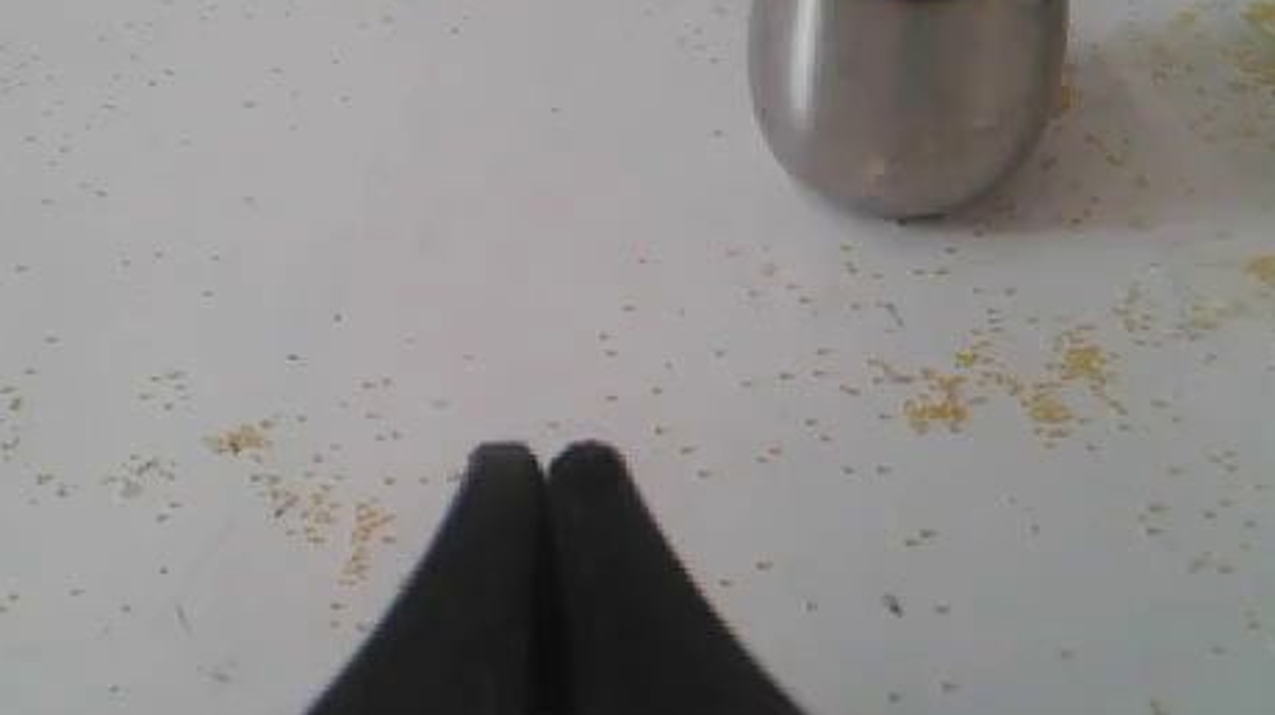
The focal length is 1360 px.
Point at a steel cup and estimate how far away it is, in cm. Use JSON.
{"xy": [910, 18], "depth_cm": 29.0}
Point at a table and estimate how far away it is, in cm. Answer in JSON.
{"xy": [62, 131], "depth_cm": 41.3}
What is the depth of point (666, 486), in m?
0.288
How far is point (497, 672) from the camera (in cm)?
8.1
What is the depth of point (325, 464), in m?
0.303
